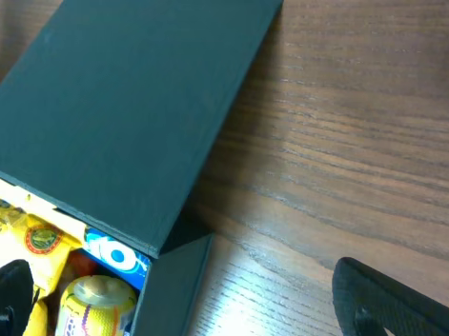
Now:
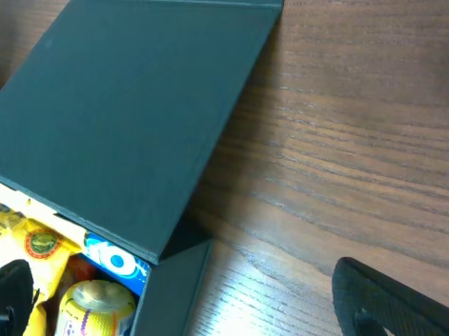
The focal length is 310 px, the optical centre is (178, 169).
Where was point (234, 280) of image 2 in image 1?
[234, 274]
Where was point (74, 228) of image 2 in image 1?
[74, 223]
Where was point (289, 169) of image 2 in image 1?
[290, 163]
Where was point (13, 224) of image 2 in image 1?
[13, 219]
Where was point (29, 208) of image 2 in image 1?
[28, 204]
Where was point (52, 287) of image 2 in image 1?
[53, 283]
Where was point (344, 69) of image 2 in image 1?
[346, 61]
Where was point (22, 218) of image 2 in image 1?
[22, 214]
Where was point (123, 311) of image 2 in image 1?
[124, 306]
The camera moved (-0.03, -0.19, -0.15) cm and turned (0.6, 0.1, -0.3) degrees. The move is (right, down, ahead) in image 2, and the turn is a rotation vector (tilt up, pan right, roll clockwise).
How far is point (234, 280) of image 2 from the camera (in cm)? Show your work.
Match in image 1: (234, 274)
Lens distortion: small
Corrected for the turn = (234, 274) rotated by (-0.6, -0.1, 0.3) degrees = (233, 278)
Shift in y = 278 - 280 = -2 px, too small to triangulate
Depth ≈ 21.9 cm
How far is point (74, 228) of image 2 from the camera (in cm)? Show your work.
Match in image 1: (74, 223)
Lens distortion: small
Corrected for the turn = (74, 223) rotated by (-0.6, -0.1, 0.3) degrees = (73, 226)
Shift in y = 226 - 228 = -2 px, too small to triangulate
Depth ≈ 22.9 cm
